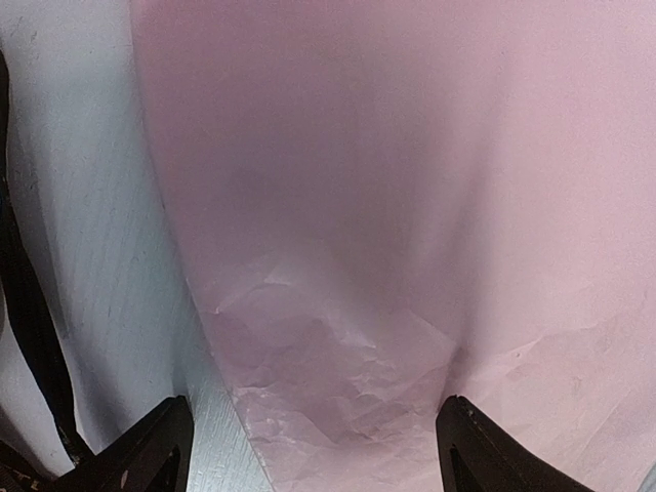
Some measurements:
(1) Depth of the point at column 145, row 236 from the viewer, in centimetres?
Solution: 8.5 centimetres
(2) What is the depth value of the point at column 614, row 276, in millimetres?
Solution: 111 millimetres
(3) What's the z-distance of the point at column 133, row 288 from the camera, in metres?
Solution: 0.087 metres
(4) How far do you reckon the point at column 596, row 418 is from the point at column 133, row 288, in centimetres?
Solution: 21.4 centimetres
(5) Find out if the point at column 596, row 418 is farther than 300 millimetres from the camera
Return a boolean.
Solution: false
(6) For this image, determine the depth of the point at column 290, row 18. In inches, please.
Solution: 3.2 inches
